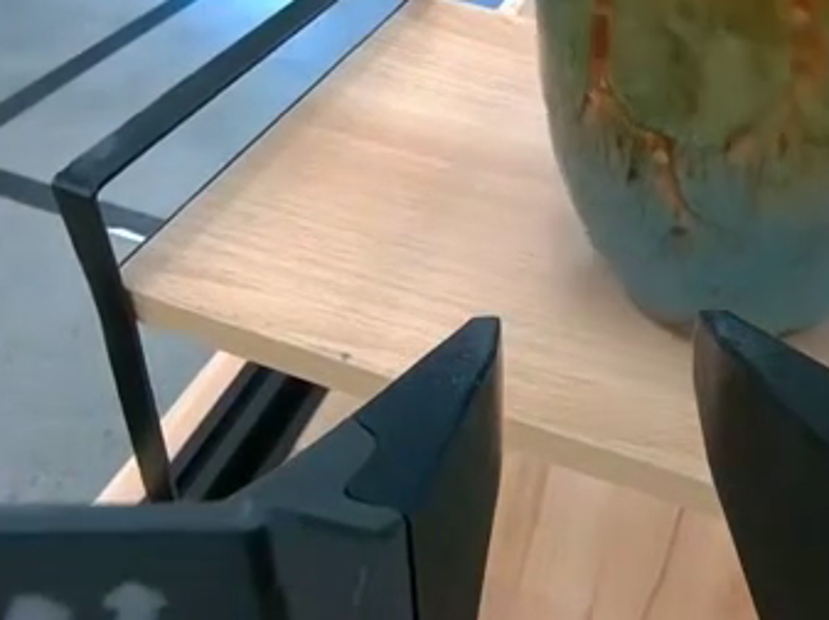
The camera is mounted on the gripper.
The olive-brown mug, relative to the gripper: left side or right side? right
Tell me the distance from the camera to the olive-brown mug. 12.2 centimetres
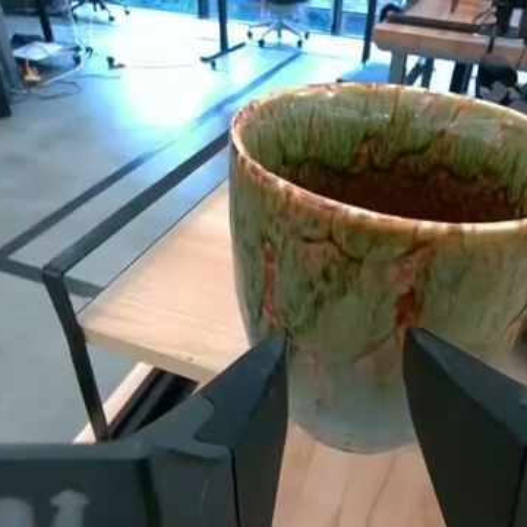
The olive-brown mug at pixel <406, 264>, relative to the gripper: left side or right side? right
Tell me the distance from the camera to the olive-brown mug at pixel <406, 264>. 9.9 centimetres
